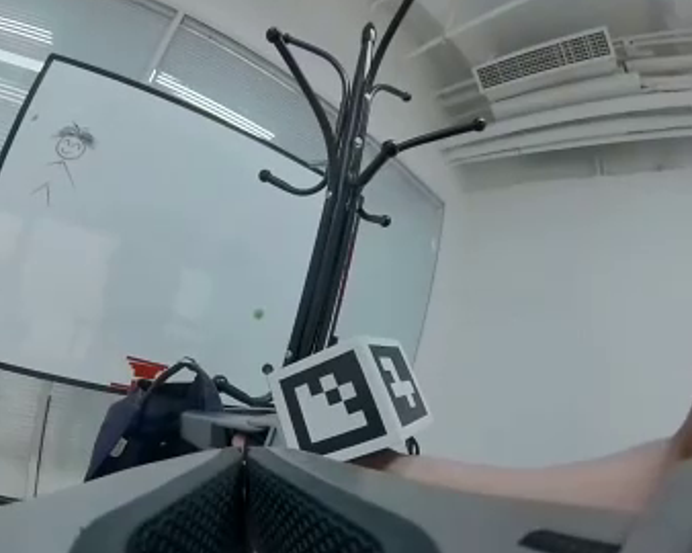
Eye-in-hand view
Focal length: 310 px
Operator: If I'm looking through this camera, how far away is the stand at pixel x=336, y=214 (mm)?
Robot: Depth: 458 mm.
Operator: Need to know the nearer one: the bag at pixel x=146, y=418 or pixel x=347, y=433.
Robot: Should be pixel x=347, y=433.
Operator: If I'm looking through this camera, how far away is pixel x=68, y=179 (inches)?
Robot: 22.4 in, roughly.
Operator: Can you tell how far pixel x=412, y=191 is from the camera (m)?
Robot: About 2.214 m.
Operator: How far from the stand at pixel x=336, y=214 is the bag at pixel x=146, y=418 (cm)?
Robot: The distance is about 36.4 cm.
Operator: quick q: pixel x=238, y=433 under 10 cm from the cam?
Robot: no
